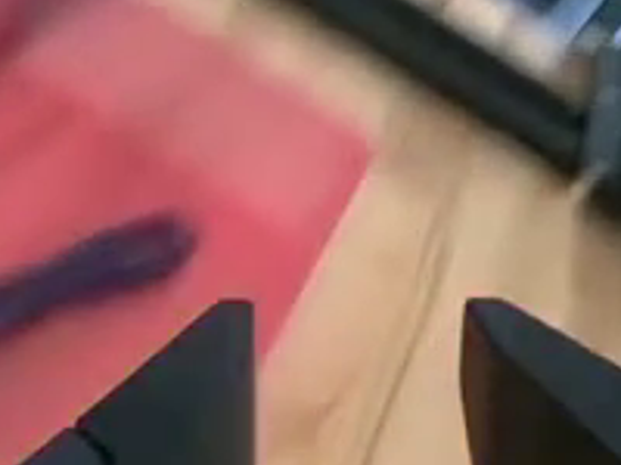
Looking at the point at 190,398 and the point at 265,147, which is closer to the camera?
the point at 190,398

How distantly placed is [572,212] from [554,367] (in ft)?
1.814

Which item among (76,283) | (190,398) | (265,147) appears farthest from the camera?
(265,147)

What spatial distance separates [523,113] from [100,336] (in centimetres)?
35.2

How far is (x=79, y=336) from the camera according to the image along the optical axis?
0.394m

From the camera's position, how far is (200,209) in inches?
18.66

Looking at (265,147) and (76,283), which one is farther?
(265,147)

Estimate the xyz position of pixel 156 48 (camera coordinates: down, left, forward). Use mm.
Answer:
(-87, 72, 467)

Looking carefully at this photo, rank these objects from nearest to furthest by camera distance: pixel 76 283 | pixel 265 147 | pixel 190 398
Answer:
pixel 190 398, pixel 76 283, pixel 265 147

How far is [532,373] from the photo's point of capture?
8.7 cm

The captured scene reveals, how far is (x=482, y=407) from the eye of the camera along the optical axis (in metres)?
0.100

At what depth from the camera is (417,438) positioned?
17.36 inches

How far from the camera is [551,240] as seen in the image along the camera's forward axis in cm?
59.1

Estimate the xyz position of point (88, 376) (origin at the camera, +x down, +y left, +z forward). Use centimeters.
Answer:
(5.5, 8.5, 38.4)

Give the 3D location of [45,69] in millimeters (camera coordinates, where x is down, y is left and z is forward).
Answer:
(-80, 130, 485)

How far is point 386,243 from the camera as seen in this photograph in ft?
1.713

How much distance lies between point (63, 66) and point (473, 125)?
273mm

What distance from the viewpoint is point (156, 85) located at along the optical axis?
0.476m

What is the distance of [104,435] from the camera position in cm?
7.4

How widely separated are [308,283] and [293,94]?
0.089 metres

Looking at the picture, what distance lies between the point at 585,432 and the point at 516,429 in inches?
0.57

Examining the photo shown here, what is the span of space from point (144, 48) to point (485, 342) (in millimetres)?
395
